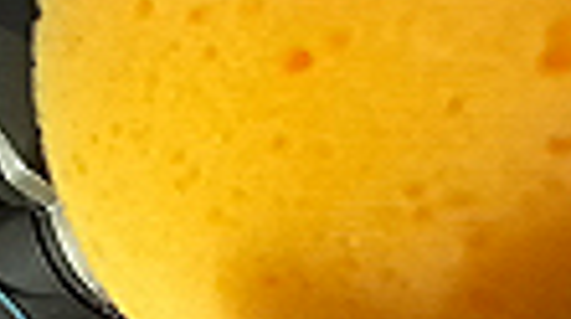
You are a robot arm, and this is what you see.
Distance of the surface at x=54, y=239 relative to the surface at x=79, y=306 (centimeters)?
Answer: 4.1 centimeters
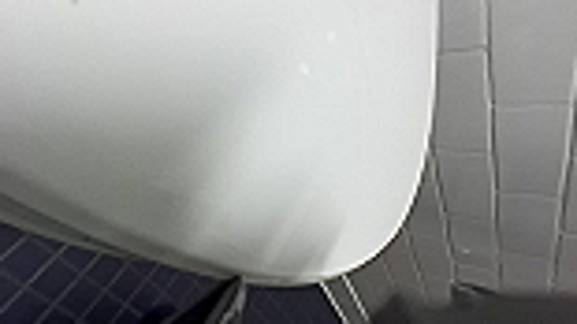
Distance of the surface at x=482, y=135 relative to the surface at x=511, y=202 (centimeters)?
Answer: 13.6 centimeters
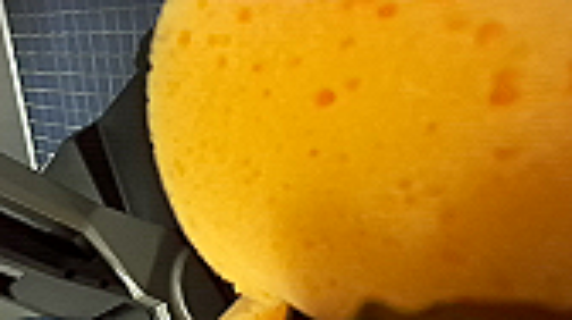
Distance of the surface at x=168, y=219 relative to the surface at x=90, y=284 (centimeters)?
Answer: 15.2 centimeters
